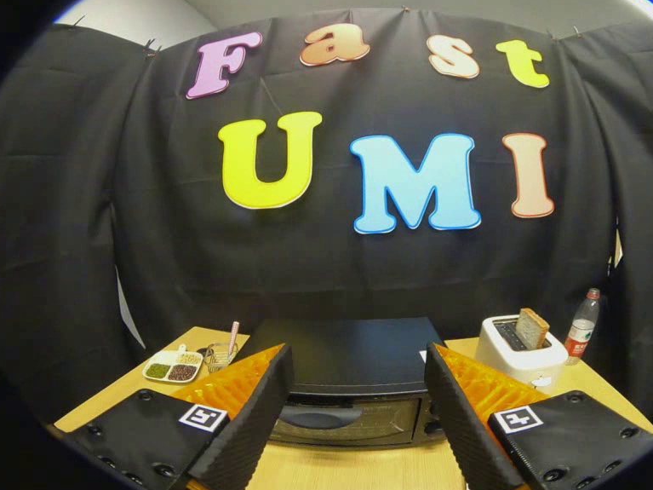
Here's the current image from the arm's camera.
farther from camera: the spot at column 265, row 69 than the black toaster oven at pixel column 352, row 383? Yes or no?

yes

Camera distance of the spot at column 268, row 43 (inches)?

28.7 in

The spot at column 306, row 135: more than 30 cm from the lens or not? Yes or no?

yes

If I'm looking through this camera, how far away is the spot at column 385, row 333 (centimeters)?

44.0 cm

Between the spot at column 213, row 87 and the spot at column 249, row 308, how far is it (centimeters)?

89.2 cm

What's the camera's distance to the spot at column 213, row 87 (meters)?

0.776 m

